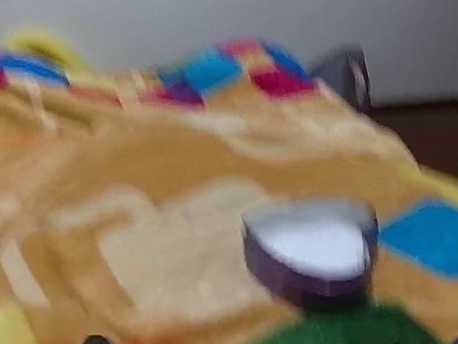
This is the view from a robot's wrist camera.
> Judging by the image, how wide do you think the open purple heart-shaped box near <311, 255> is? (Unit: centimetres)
8.9 cm
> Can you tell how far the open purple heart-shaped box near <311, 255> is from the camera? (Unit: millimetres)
300 mm
